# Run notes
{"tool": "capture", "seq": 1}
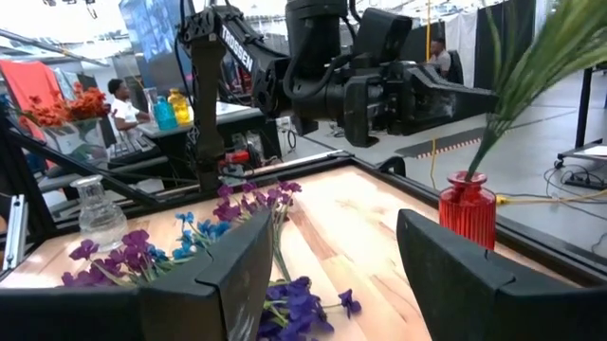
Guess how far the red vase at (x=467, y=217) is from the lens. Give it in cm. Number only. 28.9
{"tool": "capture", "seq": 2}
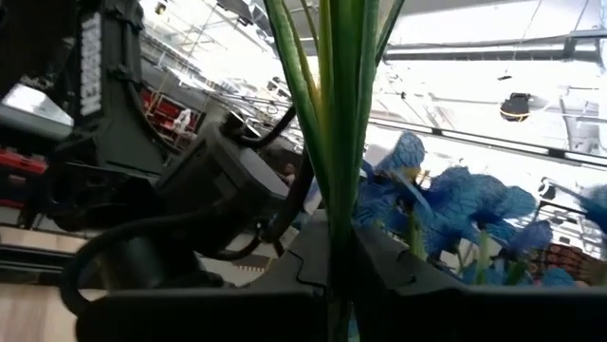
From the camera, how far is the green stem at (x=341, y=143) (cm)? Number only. 8.4
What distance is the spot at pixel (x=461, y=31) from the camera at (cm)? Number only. 262.4
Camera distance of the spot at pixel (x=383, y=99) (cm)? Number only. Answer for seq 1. 27.7
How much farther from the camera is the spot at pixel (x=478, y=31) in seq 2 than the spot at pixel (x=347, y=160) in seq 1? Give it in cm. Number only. 168.2
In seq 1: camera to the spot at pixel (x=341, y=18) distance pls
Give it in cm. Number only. 33.6
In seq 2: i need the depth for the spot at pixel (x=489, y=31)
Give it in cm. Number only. 246.7
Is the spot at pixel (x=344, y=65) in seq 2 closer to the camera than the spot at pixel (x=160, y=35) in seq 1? yes
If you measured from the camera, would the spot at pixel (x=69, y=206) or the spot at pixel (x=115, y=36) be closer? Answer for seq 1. spot at pixel (x=69, y=206)
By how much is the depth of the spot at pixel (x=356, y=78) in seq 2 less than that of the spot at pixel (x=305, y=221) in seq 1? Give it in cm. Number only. 47.3
